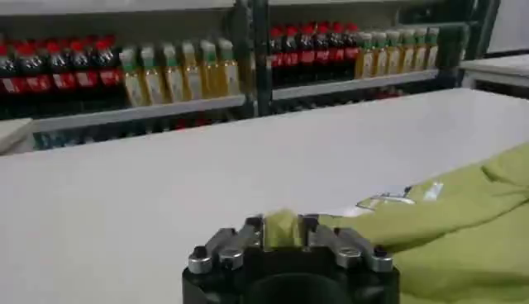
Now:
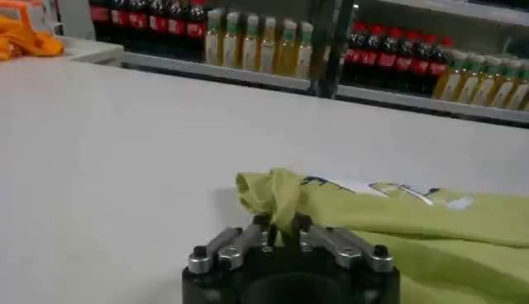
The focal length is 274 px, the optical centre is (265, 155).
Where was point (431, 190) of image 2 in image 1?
[405, 190]
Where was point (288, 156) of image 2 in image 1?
[267, 199]
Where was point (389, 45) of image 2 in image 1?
[306, 41]
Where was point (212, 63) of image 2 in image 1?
[140, 105]
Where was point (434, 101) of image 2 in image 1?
[358, 81]
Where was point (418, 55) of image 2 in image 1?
[333, 45]
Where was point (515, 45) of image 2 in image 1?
[402, 14]
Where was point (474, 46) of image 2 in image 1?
[373, 24]
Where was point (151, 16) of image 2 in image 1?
[55, 75]
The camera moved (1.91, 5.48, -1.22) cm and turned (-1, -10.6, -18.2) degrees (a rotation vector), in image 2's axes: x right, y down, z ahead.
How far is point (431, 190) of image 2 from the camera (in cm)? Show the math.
Match in image 1: (405, 190)
Lens distortion: small
Without the rotation = (405, 190) rotated by (1, 10.6, 18.2) degrees = (455, 244)
Disparity in y = 244 − 190 = 54 px
Pixels from centre = 244 − 155 = 89 px
Depth = (focal length × move down − pixels from centre × move ahead) / disparity = (274 × 5.48 − 89 × (-1.22)) / 54 = (1501.52 − (-108.58)) / 54 = 1610.1 / 54 = 29.8 cm
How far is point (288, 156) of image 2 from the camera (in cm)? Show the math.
Match in image 1: (267, 199)
Lens distortion: small
Without the rotation = (267, 199) rotated by (1, 10.6, 18.2) degrees = (304, 201)
Disparity in y = 201 − 156 = 45 px
Pixels from centre = 201 − 155 = 46 px
Depth = (focal length × move down − pixels from centre × move ahead) / disparity = (274 × 5.48 − 46 × (-1.22)) / 45 = (1501.52 − (-56.12)) / 45 = 1557.64 / 45 = 34.6 cm
